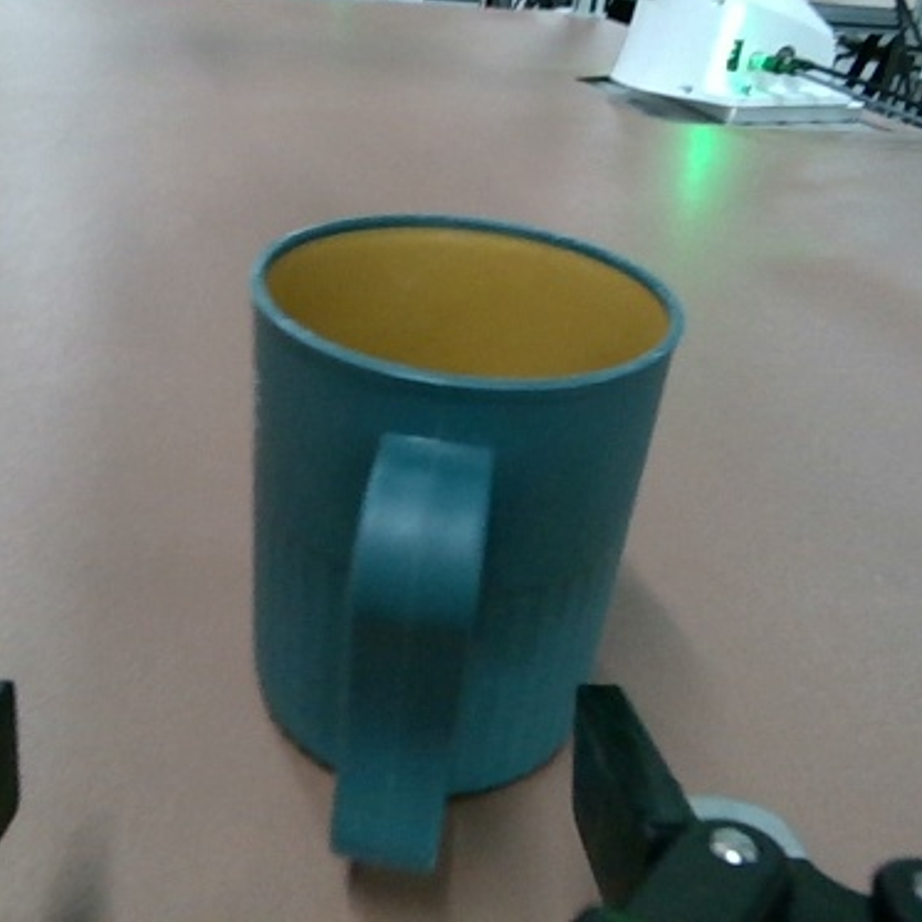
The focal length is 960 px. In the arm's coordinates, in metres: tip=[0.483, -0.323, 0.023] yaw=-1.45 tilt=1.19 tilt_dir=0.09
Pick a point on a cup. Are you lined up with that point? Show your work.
Cup: pixel (456, 480)
Going straight down, the gripper lands at: (295, 822)
Error right in the picture: about 0.023 m
Error up in the picture: about -0.001 m
Picture right, in the arm's axes = (cos(yaw), sin(yaw)) = (cos(-1.45), sin(-1.45)) = (0.121, -0.993)
Picture up, in the arm's axes = (-sin(yaw), cos(yaw)) = (0.993, 0.121)
Move = error right * picture right + error up * picture up = 0.023 * (0.121, -0.993) + (-0.001) * (0.993, 0.121) = (0.002, -0.023) m
Goal = tip + move = (0.483, -0.323) + (0.002, -0.023) = (0.485, -0.346) m
Length of the move = sqrt(0.002^2 + (-0.023)^2) = 0.023 m
Lined up (within 0.02 m)? 0.023 >= 0.02, so no
